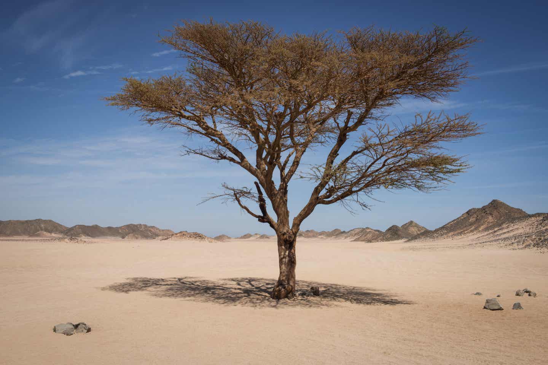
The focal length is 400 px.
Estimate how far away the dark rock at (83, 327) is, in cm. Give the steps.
Edge pixels: (74, 327), (91, 327)
Real size ~ 30.9 cm
Size in the image = 91 - 74 = 17 px
Distance = focal length * real size / size in the image = 400 * 30.9 / 17 = 727.1 cm
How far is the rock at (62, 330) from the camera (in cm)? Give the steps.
Edge pixels: (52, 329), (74, 329)
Real size ~ 40.5 cm
Size in the image = 74 - 52 = 22 px
Distance = focal length * real size / size in the image = 400 * 40.5 / 22 = 736.4 cm
